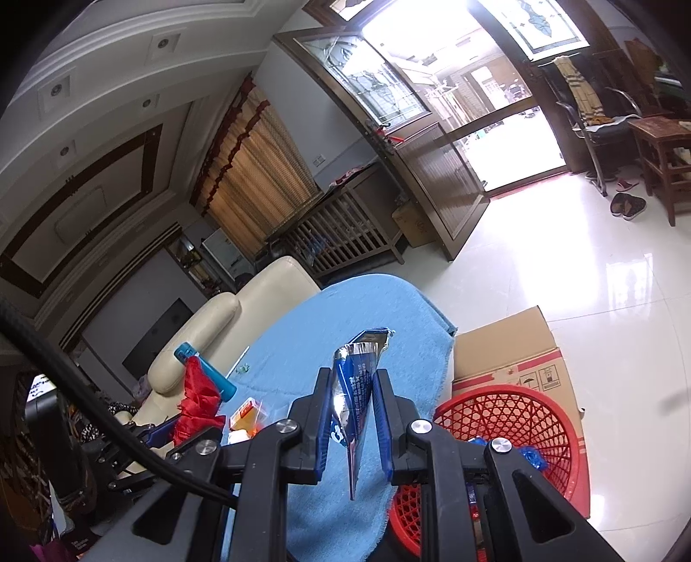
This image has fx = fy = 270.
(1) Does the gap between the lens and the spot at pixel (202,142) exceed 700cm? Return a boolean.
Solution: False
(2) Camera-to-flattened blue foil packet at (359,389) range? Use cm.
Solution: 10.7
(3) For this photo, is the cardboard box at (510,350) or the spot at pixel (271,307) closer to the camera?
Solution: cardboard box at (510,350)
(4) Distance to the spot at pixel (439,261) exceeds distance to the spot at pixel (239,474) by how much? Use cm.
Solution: 181.6
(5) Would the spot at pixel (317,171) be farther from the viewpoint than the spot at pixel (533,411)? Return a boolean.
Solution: True
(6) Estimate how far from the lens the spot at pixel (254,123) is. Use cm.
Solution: 251.2
